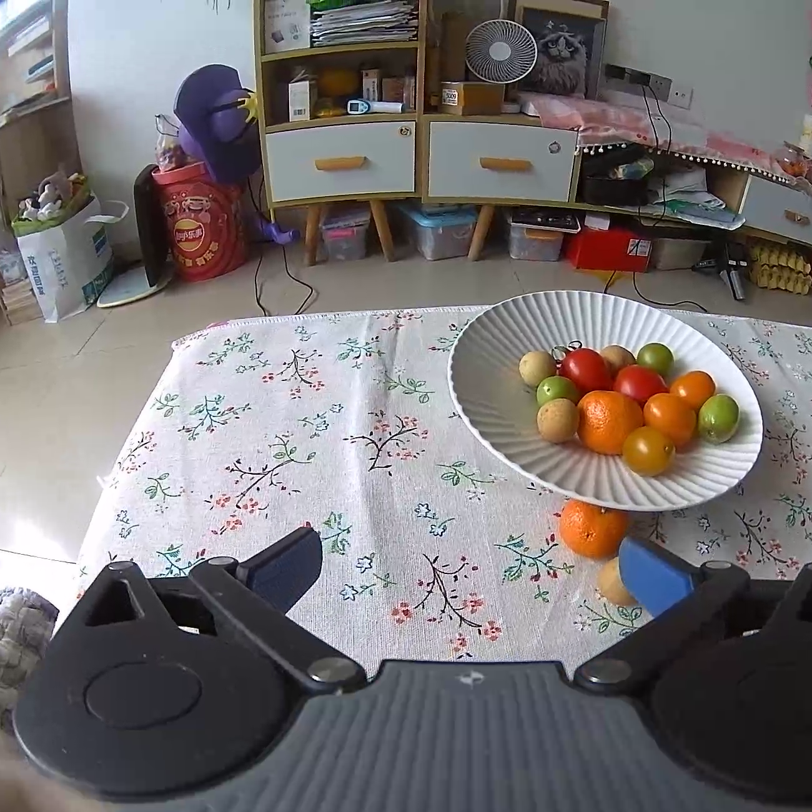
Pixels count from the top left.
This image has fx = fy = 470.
left or right: which way should the small tan fruit near x=559, y=415 move to be centred horizontally in the shot? Left
Looking at this image, is the small tan fruit near x=559, y=415 too wide for a gripper whose fingers open to 1 centimeter? Answer yes or no. Yes
